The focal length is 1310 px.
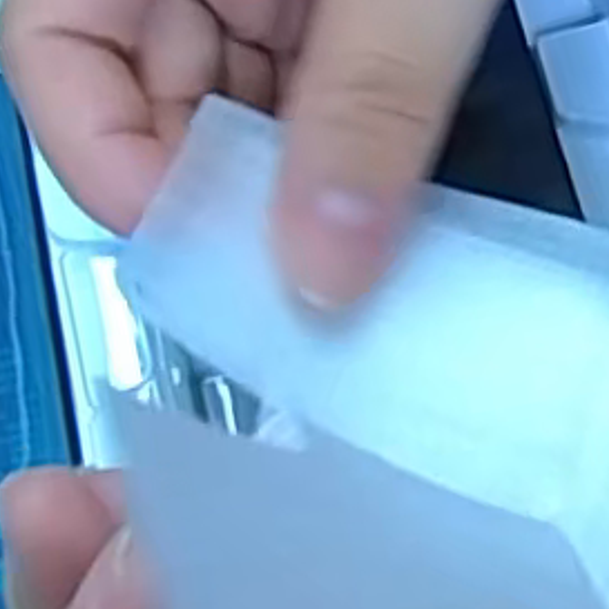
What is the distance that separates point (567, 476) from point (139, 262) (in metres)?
0.06

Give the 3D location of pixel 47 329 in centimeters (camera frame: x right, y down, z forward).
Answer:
(-5.0, 0.5, 25.4)

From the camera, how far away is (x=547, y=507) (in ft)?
0.54

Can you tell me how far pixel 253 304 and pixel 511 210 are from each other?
41 mm

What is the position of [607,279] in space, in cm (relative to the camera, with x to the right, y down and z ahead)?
(4.2, -0.4, 18.3)

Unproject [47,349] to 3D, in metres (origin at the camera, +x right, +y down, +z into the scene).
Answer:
(-0.050, 0.009, 0.254)

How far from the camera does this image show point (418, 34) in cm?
16.5

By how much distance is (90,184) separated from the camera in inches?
7.02

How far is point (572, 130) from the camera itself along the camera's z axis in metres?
0.26

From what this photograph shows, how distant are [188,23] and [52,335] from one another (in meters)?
0.08

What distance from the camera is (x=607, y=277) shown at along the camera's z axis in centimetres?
18.3

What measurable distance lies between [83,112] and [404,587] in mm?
78

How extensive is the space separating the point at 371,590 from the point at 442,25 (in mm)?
72

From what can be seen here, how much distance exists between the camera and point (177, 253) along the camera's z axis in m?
0.17

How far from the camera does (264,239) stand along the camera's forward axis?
178mm

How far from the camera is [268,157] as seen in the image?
0.611 ft

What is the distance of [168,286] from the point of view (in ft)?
0.55
